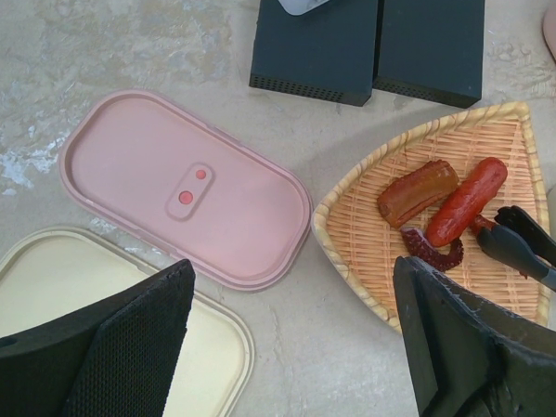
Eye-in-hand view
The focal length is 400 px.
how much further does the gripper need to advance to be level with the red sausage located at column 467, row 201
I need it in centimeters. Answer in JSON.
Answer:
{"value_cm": 13.4}
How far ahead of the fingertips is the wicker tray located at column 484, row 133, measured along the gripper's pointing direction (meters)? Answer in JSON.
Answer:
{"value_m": 0.192}
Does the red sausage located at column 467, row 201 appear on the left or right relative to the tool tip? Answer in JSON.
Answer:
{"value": "right"}
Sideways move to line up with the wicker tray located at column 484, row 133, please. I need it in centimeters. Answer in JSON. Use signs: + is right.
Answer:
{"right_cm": 15.0}
